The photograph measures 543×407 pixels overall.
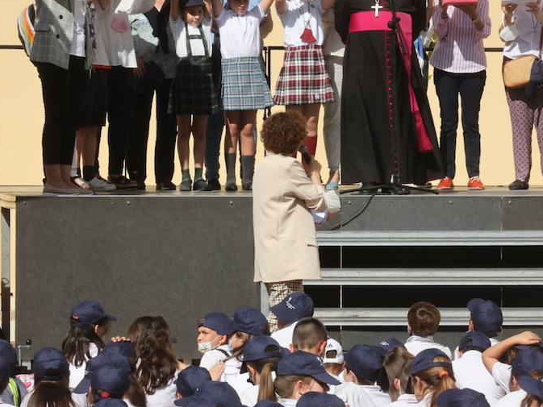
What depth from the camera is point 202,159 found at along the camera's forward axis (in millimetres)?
20237

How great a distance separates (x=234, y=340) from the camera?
46.1ft

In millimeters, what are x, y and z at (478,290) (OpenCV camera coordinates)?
(1261, 530, 18806)

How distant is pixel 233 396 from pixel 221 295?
8.63m

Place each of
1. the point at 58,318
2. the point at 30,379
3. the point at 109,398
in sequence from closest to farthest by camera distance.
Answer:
the point at 109,398 < the point at 30,379 < the point at 58,318

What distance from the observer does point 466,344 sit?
1392 cm

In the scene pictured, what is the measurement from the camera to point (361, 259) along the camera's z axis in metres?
19.2

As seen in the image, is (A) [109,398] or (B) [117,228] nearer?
(A) [109,398]

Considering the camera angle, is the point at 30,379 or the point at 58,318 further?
the point at 58,318

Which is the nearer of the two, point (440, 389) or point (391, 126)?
point (440, 389)

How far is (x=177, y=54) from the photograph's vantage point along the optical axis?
1994cm

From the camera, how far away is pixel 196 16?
20011 millimetres

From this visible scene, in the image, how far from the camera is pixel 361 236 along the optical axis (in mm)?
18291

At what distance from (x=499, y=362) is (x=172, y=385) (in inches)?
56.5

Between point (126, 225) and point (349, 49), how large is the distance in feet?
6.14

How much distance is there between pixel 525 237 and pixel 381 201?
42.4 inches

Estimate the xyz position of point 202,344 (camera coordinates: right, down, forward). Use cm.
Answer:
(-33, 67, 1461)

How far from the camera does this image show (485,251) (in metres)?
19.2

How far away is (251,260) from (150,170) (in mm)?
11985

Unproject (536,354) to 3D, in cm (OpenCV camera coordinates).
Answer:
(105, 60, 1222)

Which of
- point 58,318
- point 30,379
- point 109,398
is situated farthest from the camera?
point 58,318

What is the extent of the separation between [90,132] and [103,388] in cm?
816

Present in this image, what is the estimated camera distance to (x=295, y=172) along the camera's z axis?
635 inches
